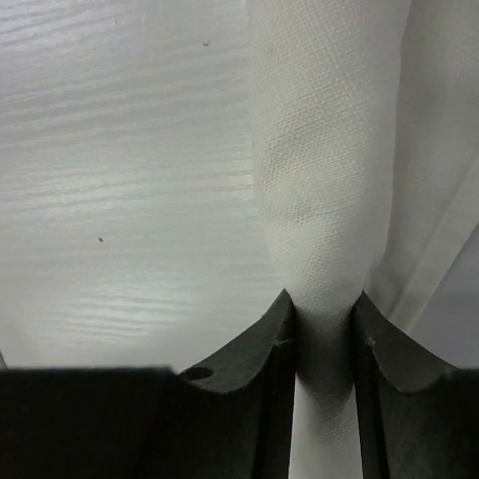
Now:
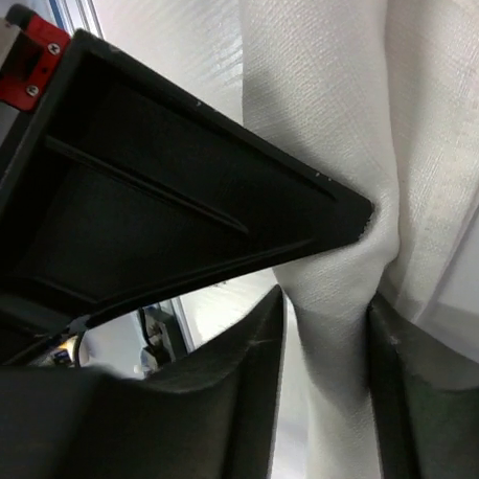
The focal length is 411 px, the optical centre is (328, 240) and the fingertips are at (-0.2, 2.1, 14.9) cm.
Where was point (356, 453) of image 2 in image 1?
[336, 455]
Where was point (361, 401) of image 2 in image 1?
[343, 402]
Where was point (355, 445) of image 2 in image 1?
[335, 446]
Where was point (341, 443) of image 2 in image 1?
[323, 444]
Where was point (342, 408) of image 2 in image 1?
[326, 409]
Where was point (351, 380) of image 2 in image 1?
[336, 381]
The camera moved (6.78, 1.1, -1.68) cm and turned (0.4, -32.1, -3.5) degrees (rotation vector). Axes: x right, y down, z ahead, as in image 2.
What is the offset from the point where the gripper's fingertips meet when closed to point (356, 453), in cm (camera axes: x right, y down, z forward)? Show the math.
Match in image 1: (336, 455)
Lens distortion: small
Without the rotation = (336, 455) rotated by (-0.4, 32.1, 3.5) degrees = (580, 507)
Shift in x = 580 - 356 = 224 px
Pixels from centre = 580 - 328 = 252 px
Depth = (focal length · move right - pixels from centre · move ahead) / shift = (411 · 6.78 - 252 · (-1.68)) / 224 = (2786.58 - (-423.36)) / 224 = 3209.94 / 224 = 14.3 cm
Right of the camera = (x - centre x) · depth / focal length = (356 - 328) · 14.3 / 411 = 1.0 cm
Down from the camera = (y - centre y) · depth / focal length = (453 - 240) · 14.3 / 411 = 7.4 cm
From the fingertips = (right, down, depth) - fingertips = (1.0, 7.4, 14.3) - (-0.2, 2.1, 14.9) = (1.2, 5.3, -0.6) cm
Would the fingertips close on that exact spot? no
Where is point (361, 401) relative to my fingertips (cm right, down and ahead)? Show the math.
Match in image 1: (343, 402)
Lens distortion: small
Without the rotation = (343, 402) rotated by (-0.4, 32.1, 3.5) degrees = (594, 447)
Shift in x = 594 - 361 = 233 px
Pixels from centre = 594 - 328 = 266 px
Depth = (focal length · move right - pixels from centre · move ahead) / shift = (411 · 6.78 - 266 · (-1.68)) / 233 = (2786.58 - (-446.88)) / 233 = 3233.46 / 233 = 13.9 cm
Right of the camera = (x - centre x) · depth / focal length = (361 - 328) · 13.9 / 411 = 1.1 cm
Down from the camera = (y - centre y) · depth / focal length = (401 - 240) · 13.9 / 411 = 5.4 cm
From the fingertips = (right, down, depth) - fingertips = (1.1, 5.4, 13.9) - (-0.2, 2.1, 14.9) = (1.3, 3.3, -1.0) cm
Would the fingertips close on that exact spot? maybe
